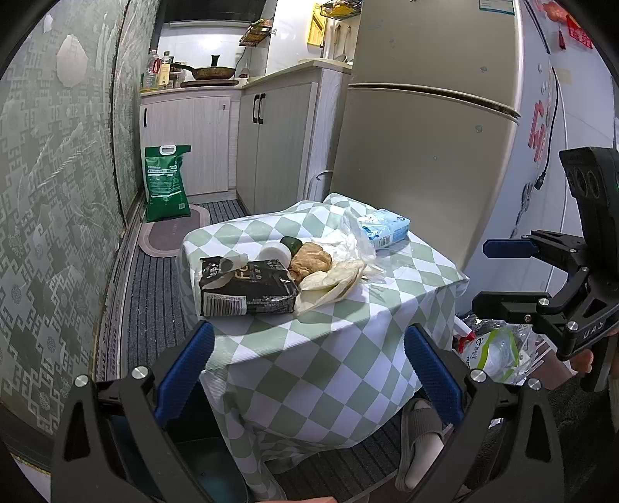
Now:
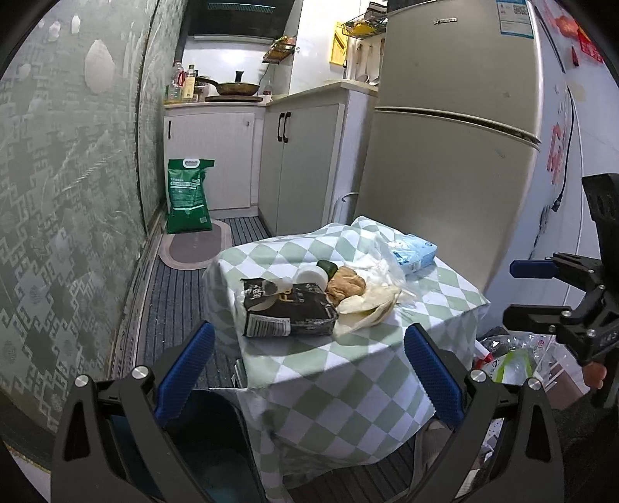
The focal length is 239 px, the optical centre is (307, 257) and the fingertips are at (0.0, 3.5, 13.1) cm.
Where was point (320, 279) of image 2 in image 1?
[282, 256]
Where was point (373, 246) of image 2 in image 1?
[342, 221]
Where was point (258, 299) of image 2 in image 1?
[213, 277]
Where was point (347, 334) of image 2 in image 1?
[308, 311]
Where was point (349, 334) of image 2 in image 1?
[311, 312]
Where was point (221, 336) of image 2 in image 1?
[194, 320]
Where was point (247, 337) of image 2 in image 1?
[205, 317]
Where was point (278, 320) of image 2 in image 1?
[234, 298]
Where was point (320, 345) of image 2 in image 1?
[281, 323]
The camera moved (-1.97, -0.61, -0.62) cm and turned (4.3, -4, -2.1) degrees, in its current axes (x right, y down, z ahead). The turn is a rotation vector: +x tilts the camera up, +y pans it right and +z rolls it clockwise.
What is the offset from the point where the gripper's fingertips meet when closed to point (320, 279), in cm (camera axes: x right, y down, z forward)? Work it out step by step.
Match in image 1: (282, 256)
Lens distortion: small
With the camera's turn undone = (282, 256) rotated by (-4.3, 4, 2.1) degrees = (298, 273)
Disparity in x = 298 - 320 = -22 px
Pixels from centre = 298 - 307 = -9 px
Depth = (focal length * move right - pixels from centre * move ahead) / disparity = (239 * (-1.97) - (-9) * (-0.62)) / (-22) = (-470.83 - 5.58) / (-22) = -476.41 / (-22) = 21.7 cm
Right of the camera = (x - centre x) * depth / focal length = (320 - 307) * 21.7 / 239 = 1.2 cm
Down from the camera = (y - centre y) * depth / focal length = (279 - 257) * 21.7 / 239 = 2.0 cm
From the fingertips = (right, down, depth) - fingertips = (1.2, 2.0, 21.7) - (0.0, 3.5, 13.1) = (1.2, -1.5, 8.6) cm
Between the fingers? no
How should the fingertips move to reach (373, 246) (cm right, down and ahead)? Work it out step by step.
Match in image 1: (342, 221)
Lens distortion: too large to triangulate
Estimated depth ~ 32.1 cm
Right of the camera ~ 9.1 cm
Down from the camera ~ -1.5 cm
From the fingertips = (right, down, depth) - fingertips = (9.1, -1.5, 32.1) - (0.0, 3.5, 13.1) = (9.1, -5.0, 19.0) cm
Between the fingers? no
